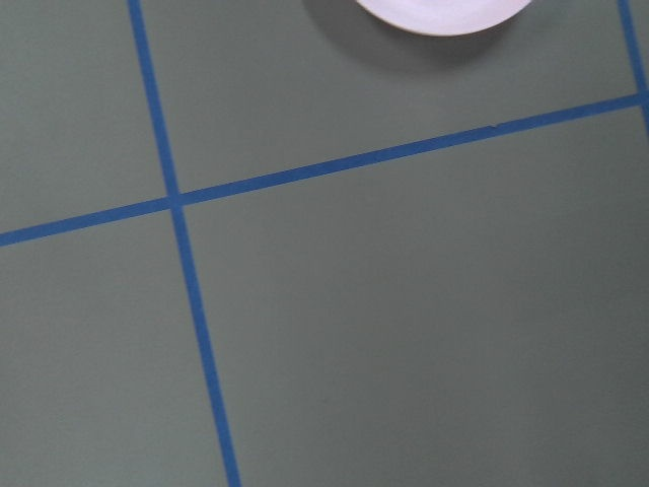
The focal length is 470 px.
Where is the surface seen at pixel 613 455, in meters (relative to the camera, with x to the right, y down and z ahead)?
(0.241, 0.175, 0.391)

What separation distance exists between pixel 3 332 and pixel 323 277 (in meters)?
0.258

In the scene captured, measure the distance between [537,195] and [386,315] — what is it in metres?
0.161

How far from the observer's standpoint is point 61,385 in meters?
0.372

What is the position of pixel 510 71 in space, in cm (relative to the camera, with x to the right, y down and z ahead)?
(15.6, -14.6, 39.4)

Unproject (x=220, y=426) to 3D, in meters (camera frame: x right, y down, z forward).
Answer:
(-0.083, 0.145, 0.378)

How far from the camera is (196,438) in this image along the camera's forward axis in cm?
37.6

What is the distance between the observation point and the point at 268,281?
1.254 feet

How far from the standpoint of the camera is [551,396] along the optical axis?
390 mm

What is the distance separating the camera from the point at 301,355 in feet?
1.253

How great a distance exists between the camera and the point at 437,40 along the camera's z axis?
39.2 centimetres

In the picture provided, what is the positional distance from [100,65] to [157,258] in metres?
0.163

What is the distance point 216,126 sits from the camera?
1.257 feet

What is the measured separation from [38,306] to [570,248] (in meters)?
0.436

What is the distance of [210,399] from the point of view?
378 mm

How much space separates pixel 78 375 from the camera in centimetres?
37.3

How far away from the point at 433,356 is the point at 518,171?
0.169m

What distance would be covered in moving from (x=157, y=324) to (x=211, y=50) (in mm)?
226
